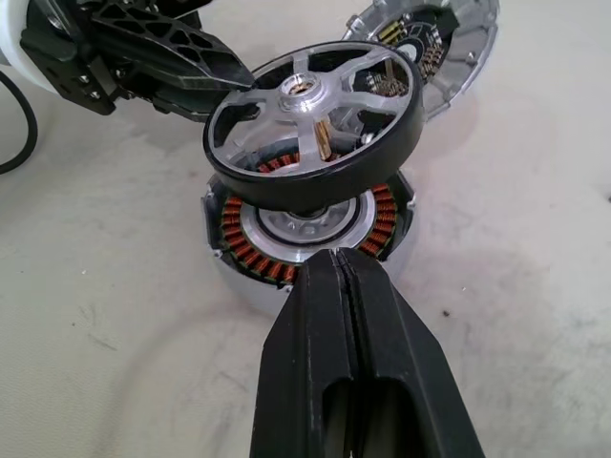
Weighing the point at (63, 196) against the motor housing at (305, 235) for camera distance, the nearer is the motor housing at (305, 235).
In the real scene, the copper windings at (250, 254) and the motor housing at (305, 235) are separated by 2 centimeters, point to point.
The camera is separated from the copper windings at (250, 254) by 15 centimeters.
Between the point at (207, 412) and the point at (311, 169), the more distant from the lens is the point at (207, 412).
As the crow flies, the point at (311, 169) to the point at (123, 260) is 12 centimeters.
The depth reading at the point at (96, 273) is 18 centimeters.
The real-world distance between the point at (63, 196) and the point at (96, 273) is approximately 6 centimeters.
